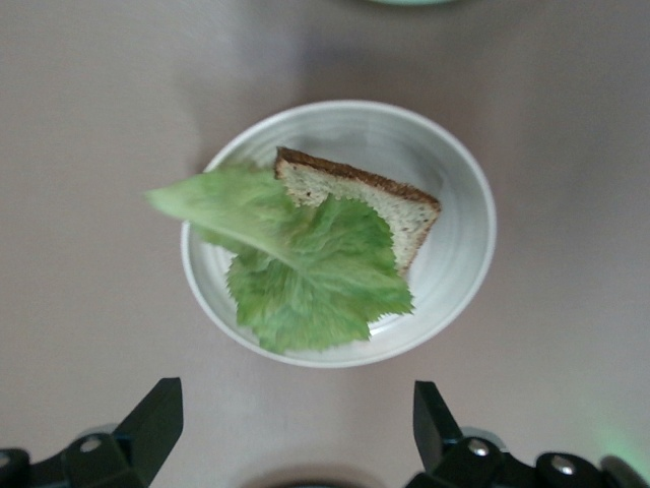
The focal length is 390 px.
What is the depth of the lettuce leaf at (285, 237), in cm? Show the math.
Physical size: about 12.9 cm
Opposite edges: (233, 165), (360, 339)
Size in the image = sqrt((360 - 233)^2 + (339 - 165)^2) = 215 px
Distance = focal length * physical size / size in the image = 390 * 12.9 / 215 = 23.4 cm
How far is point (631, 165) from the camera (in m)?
0.261
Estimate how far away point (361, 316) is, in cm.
23.6
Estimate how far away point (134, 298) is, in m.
0.296
